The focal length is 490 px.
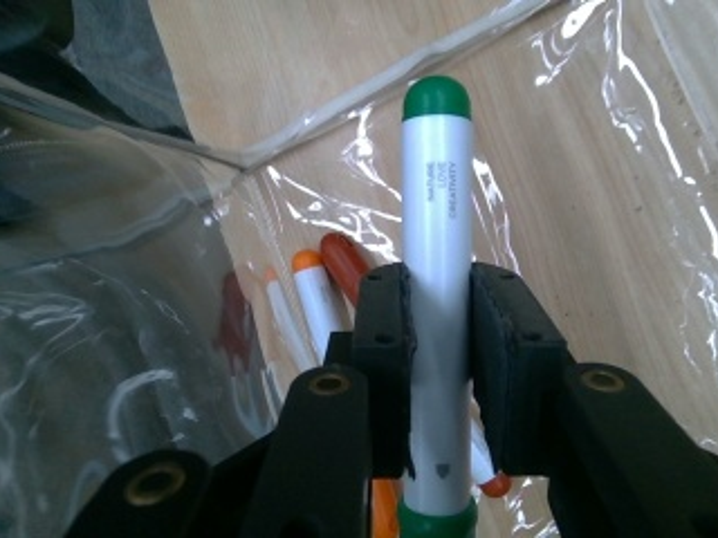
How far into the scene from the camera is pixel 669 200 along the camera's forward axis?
189mm

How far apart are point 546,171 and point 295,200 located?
11.7 cm

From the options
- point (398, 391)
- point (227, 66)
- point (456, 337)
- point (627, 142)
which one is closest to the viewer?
point (398, 391)

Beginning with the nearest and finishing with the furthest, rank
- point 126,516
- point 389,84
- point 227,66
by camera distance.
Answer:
1. point 126,516
2. point 389,84
3. point 227,66

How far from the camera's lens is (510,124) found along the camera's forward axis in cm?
20.9

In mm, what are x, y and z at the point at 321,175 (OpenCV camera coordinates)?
(-17, -45, 236)

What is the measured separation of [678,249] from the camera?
0.618ft

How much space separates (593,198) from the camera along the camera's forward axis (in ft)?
0.652

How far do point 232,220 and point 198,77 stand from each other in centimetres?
7.7

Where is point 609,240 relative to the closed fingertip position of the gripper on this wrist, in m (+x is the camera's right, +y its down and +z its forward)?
(0.087, -0.018, 0.085)

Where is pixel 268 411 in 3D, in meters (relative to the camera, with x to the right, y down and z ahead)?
(-0.045, 0.071, 0.248)

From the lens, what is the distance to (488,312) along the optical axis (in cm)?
8.7

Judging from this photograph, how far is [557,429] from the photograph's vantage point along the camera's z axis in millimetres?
73

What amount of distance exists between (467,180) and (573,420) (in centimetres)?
6.2

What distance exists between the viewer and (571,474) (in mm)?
68

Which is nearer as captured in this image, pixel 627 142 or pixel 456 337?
pixel 456 337

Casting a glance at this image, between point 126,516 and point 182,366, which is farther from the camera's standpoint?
point 182,366

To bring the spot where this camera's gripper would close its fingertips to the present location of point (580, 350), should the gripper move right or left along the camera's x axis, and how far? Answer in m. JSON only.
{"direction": "right", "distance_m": 0.076}

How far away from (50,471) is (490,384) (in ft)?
0.799

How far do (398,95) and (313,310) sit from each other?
0.106 meters

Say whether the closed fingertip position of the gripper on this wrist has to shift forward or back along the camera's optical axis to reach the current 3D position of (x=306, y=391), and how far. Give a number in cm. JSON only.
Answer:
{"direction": "back", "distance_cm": 4.1}

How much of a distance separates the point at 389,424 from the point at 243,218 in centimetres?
19.0

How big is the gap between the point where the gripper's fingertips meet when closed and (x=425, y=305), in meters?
0.011

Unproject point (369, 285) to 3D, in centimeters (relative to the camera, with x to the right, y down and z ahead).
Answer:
(0.2, 0.3, 9.6)

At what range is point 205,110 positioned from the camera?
0.838ft

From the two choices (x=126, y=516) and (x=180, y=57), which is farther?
(x=180, y=57)

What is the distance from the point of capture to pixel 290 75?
0.792 feet
